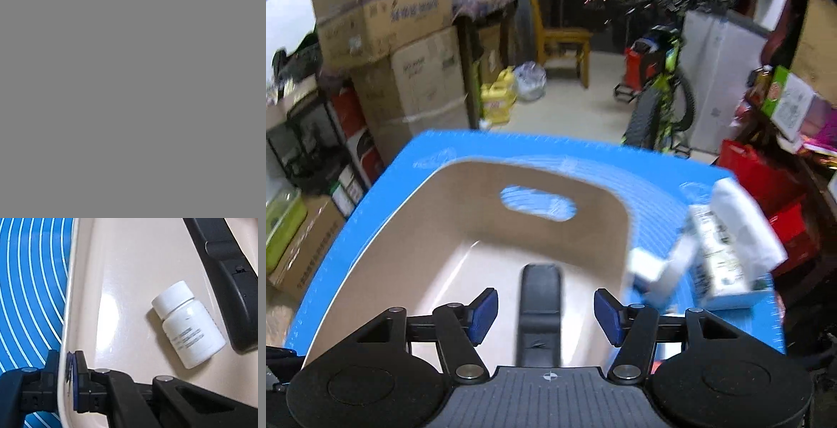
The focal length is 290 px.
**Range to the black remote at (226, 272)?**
0.258 m

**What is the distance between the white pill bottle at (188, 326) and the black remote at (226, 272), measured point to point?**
0.084 m

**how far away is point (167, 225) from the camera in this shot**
0.283 m

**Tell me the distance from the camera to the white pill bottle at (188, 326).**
0.211 m

